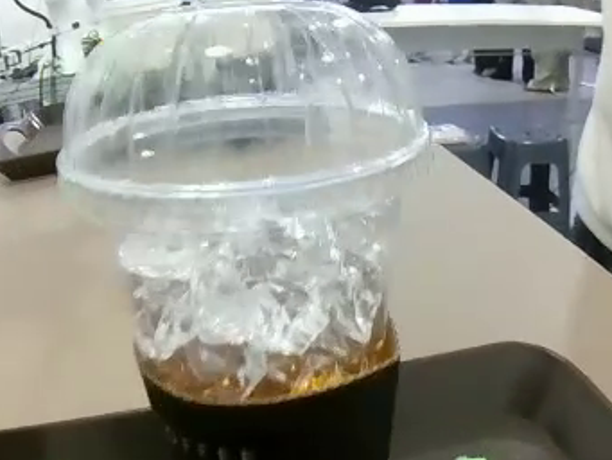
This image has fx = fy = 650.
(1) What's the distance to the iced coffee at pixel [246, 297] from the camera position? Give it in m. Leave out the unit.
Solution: 0.145
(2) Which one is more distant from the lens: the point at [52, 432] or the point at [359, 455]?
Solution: point at [52, 432]
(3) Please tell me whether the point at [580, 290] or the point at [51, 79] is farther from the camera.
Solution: point at [51, 79]
